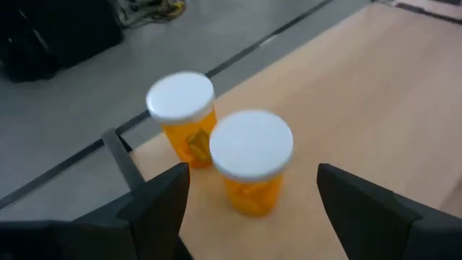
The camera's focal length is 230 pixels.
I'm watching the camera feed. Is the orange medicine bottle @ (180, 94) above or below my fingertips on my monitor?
Above.
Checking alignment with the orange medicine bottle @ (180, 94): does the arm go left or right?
Left.
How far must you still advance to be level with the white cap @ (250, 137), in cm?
2.3cm.
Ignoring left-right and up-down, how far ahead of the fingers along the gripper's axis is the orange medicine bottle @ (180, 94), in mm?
56mm.
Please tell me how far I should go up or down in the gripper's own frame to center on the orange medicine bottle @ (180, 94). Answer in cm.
Up by 2.6cm.
